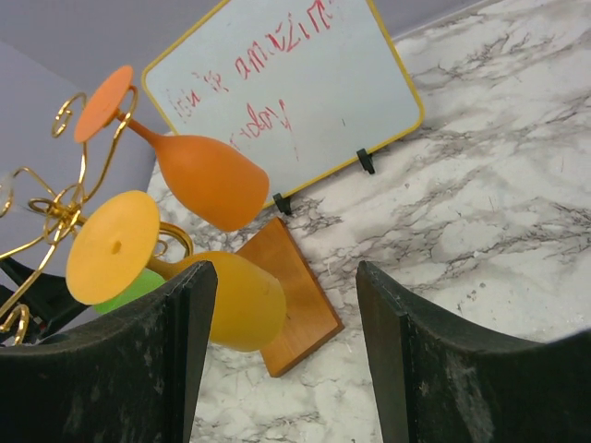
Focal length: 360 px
- the whiteboard seen at (305, 83) distance to camera (cm): 50.5
